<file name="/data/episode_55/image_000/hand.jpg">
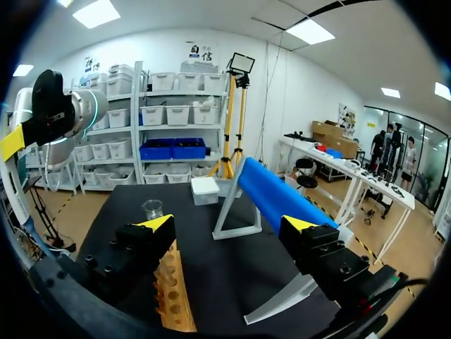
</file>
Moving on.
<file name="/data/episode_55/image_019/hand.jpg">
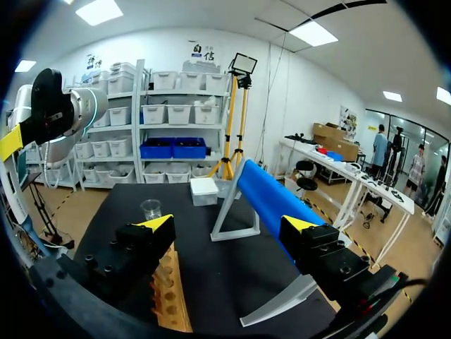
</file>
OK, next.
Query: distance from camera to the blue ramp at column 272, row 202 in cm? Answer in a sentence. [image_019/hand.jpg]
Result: The camera sees the blue ramp at column 272, row 202 at a depth of 23 centimeters.
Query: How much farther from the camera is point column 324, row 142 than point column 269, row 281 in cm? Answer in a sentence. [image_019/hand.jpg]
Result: Depth-wise, point column 324, row 142 exceeds point column 269, row 281 by 242 centimeters.
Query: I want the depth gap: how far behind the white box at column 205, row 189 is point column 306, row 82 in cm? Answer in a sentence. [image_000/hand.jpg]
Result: Along the optical axis, point column 306, row 82 is offset behind the white box at column 205, row 189 by 193 centimeters.
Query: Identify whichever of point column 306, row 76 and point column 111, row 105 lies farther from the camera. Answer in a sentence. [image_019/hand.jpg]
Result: Comparing point column 306, row 76 with point column 111, row 105, the object at greater depth is point column 306, row 76.
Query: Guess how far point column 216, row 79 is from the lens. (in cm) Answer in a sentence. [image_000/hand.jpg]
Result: Looking through the camera, point column 216, row 79 is about 160 centimeters away.
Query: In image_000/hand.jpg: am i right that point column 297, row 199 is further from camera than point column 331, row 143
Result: no
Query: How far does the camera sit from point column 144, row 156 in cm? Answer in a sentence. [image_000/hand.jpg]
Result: Point column 144, row 156 has a depth from the camera of 164 centimeters.
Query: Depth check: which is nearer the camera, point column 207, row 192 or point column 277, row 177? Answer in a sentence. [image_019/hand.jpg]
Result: Of point column 207, row 192 and point column 277, row 177, the camera is closer to point column 207, row 192.
